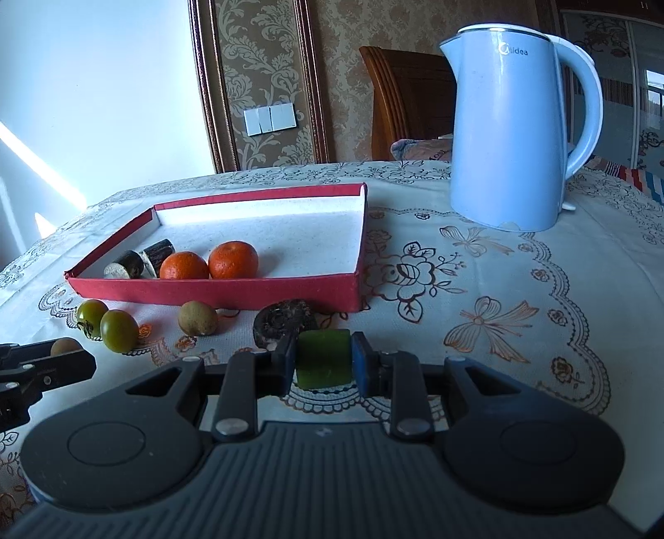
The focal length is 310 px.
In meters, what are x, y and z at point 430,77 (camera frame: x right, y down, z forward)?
(0.468, -0.805, 1.116)

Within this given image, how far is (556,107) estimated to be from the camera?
8.94 inches

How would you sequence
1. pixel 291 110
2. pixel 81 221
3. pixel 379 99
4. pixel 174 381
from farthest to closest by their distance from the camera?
pixel 379 99 → pixel 291 110 → pixel 81 221 → pixel 174 381

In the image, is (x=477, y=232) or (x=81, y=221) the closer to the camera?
(x=477, y=232)

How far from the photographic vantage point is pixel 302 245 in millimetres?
305

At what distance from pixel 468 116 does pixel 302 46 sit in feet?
2.81

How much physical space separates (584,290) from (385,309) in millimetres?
175

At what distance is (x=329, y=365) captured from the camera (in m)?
0.13

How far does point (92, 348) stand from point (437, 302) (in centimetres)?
28.4

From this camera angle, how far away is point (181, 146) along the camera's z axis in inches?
34.55

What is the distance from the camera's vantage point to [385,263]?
0.869ft

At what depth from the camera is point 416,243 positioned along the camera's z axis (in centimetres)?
28.8

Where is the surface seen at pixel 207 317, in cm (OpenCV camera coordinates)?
(-8.0, 3.8, 20.1)

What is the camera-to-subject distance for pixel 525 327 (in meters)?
0.17

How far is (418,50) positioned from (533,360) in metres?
1.47

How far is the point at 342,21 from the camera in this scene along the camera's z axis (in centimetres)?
93.2

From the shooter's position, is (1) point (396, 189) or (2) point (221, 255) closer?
(2) point (221, 255)

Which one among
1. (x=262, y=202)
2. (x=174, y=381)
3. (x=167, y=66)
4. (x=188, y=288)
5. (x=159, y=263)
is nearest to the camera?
(x=174, y=381)

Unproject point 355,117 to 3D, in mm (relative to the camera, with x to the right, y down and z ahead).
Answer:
(130, -573, 1131)

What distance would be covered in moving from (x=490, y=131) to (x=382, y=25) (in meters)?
1.14

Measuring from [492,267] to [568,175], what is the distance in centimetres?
18.8

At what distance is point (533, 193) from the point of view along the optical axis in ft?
0.89

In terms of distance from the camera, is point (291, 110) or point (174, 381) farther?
point (291, 110)
